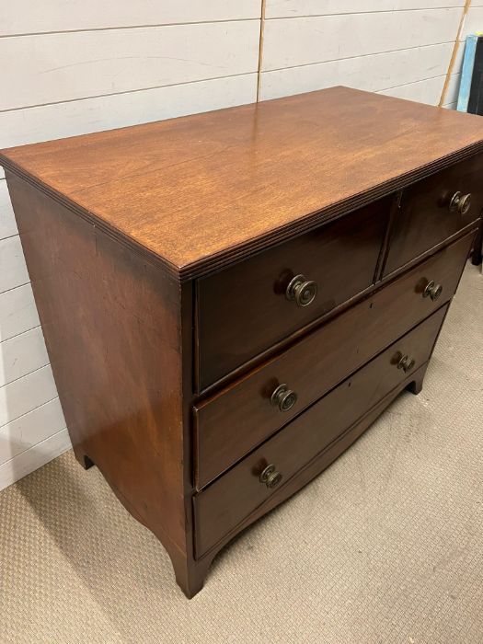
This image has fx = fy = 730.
In the actual world, the point at (x=240, y=293) is how far from the long drawer at pixel (x=318, y=362)?
(A) 36 cm
(B) 22 cm
Answer: A
In the actual world, the point at (x=206, y=189) is how far from the point at (x=316, y=251)?
(A) 21 cm
(B) 12 cm
(C) 39 cm
(D) 6 cm
Answer: A
Can you tell how far the long drawer at pixel (x=318, y=362) is from the camera?
(A) 92 cm
(B) 146 cm
Answer: B
How much distance separates the camera from the point at (x=240, y=293)?
(A) 79 cm
(B) 117 cm
Answer: B
I need to know if the point at (x=316, y=251) is closer than 300 cm to the camera.
(A) Yes
(B) No
Answer: A
